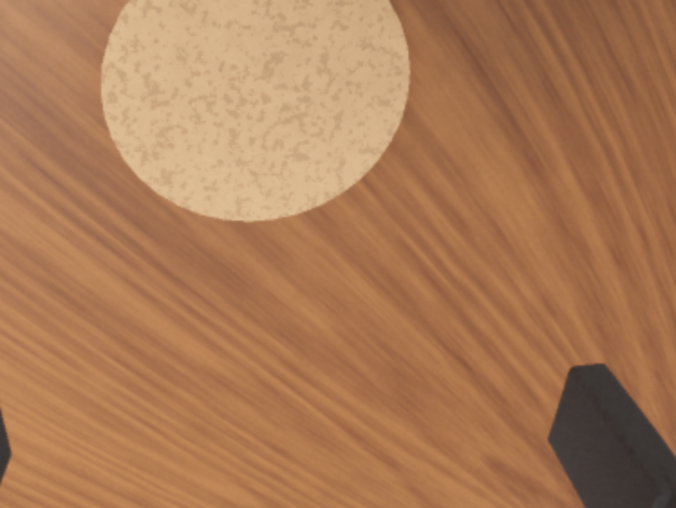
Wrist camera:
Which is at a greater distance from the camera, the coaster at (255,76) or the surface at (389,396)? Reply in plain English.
It's the surface at (389,396).

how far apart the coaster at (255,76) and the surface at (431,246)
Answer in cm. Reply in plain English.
That's roughly 10.0 centimetres.

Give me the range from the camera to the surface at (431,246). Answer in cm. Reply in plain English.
Roughly 25.7 centimetres from the viewpoint.

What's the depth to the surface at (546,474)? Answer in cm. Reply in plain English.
Somewhere near 39.4 centimetres.

